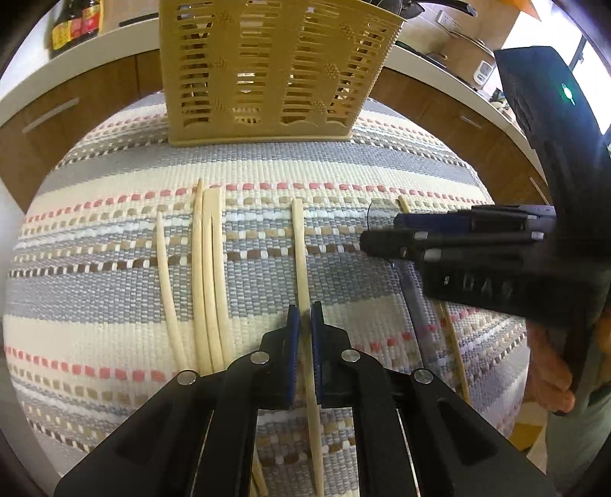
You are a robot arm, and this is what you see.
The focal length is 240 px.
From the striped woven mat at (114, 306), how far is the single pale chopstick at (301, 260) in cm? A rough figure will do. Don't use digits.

twelve centimetres

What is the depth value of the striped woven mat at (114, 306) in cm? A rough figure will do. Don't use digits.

eleven centimetres

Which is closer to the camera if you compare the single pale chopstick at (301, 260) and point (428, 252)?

point (428, 252)

